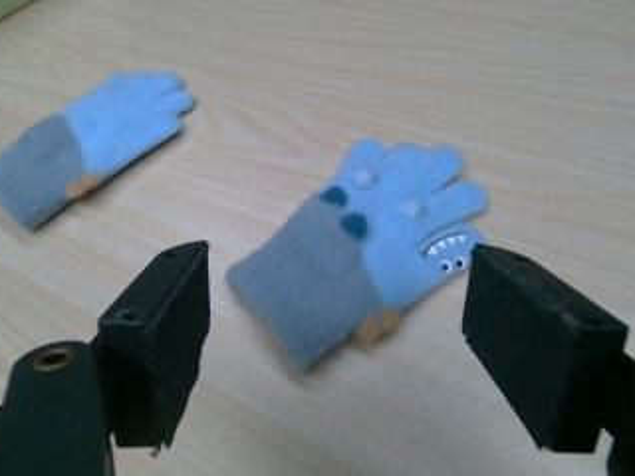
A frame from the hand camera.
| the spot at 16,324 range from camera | 19.2 centimeters. |
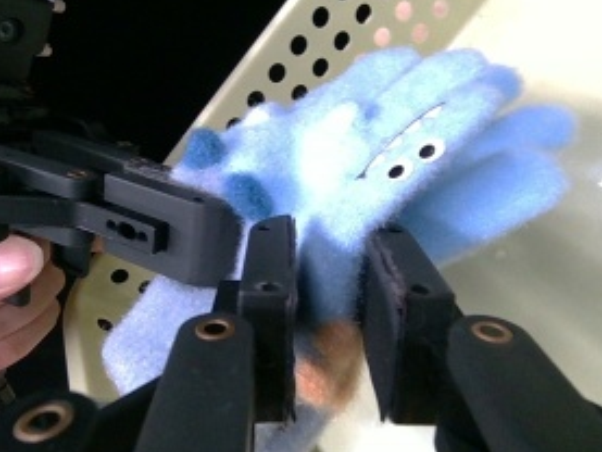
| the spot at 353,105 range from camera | 11.5 centimeters. |
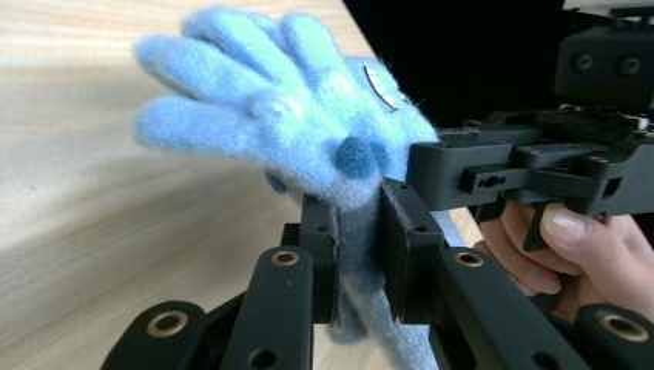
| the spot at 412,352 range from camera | 8.5 centimeters. |
